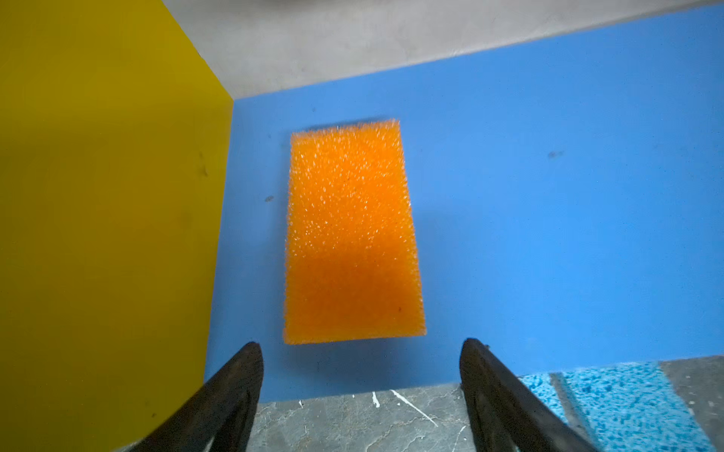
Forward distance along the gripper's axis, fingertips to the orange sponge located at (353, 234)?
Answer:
approx. 5.8 centimetres
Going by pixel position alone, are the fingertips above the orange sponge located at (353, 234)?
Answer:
no
